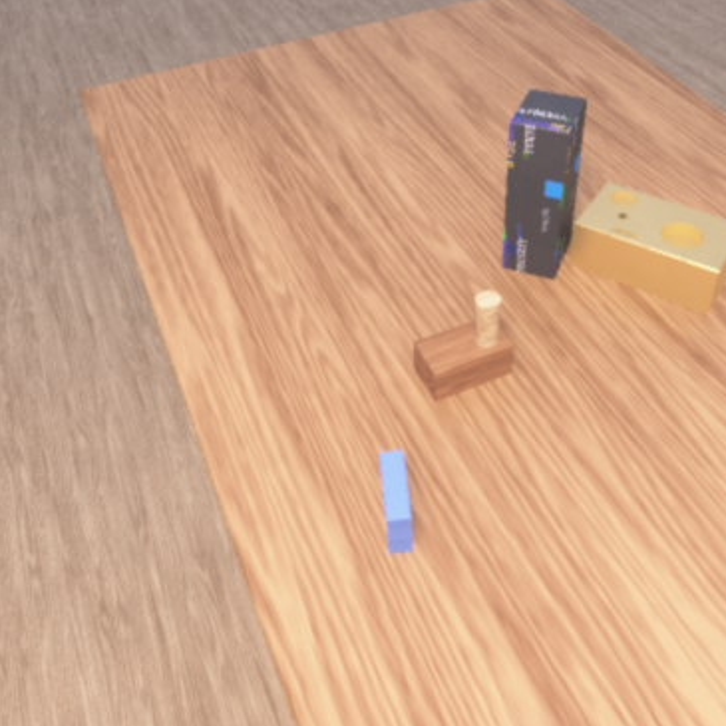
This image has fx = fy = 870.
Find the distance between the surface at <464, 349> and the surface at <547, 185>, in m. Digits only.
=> 0.15
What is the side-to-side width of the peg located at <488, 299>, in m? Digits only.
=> 0.02
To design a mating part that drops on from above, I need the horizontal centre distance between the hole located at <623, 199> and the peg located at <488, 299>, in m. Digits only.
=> 0.20
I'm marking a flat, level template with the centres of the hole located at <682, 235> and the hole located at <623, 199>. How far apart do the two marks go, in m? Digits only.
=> 0.07
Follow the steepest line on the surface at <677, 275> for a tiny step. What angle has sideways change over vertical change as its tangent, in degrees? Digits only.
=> 0
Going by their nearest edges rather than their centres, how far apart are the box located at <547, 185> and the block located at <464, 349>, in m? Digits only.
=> 0.09
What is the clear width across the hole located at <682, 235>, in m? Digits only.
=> 0.03
